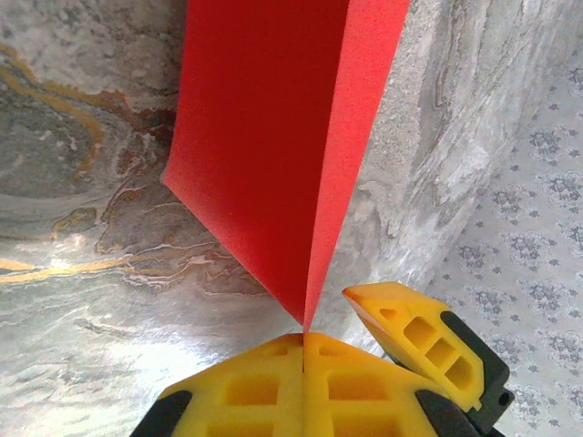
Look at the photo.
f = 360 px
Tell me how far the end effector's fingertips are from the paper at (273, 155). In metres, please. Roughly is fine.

0.06 m away.

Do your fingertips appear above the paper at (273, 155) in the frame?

No.

